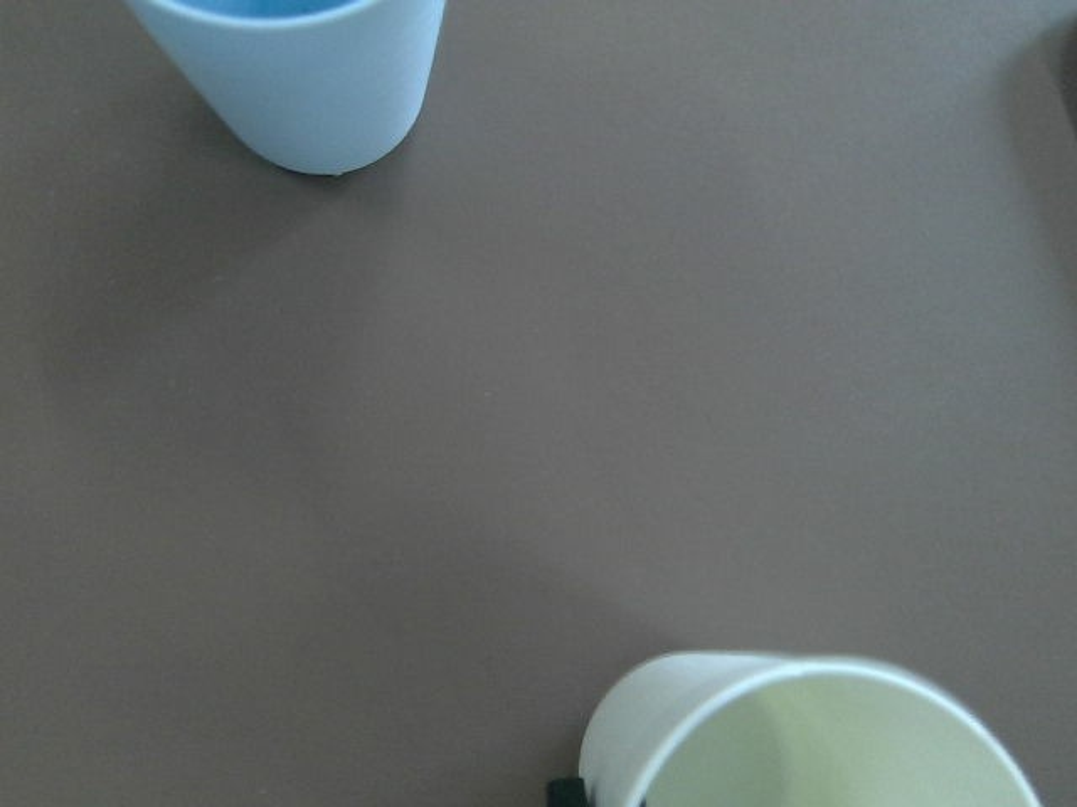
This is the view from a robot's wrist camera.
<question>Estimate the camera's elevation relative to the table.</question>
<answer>Roughly 21.4 centimetres.</answer>
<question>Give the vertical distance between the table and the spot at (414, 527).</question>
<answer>Roughly 0.0 centimetres.</answer>
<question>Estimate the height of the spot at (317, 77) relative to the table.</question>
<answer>Roughly 6.0 centimetres.</answer>
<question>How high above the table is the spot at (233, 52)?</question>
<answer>Roughly 7.1 centimetres.</answer>
